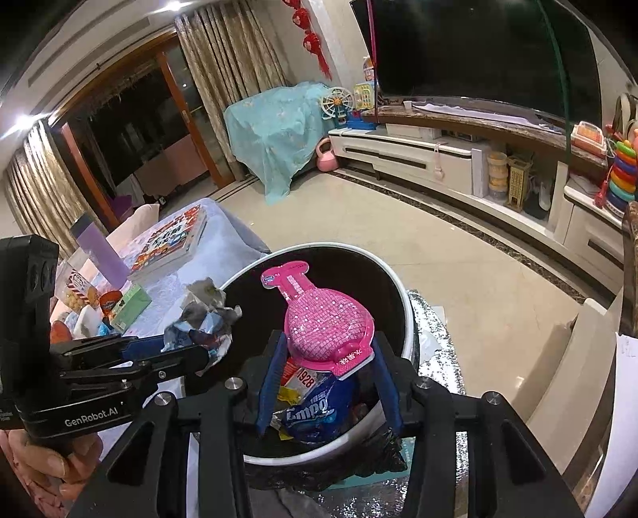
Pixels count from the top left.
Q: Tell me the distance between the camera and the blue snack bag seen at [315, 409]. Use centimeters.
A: 21.3 centimetres or so.
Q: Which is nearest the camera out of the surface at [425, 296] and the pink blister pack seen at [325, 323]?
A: It's the pink blister pack seen at [325, 323].
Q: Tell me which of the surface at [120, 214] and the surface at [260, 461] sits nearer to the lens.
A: The surface at [260, 461] is nearer.
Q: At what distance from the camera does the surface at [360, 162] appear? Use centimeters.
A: 160.3 centimetres or so.
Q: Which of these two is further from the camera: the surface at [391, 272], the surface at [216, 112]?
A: The surface at [216, 112] is more distant.
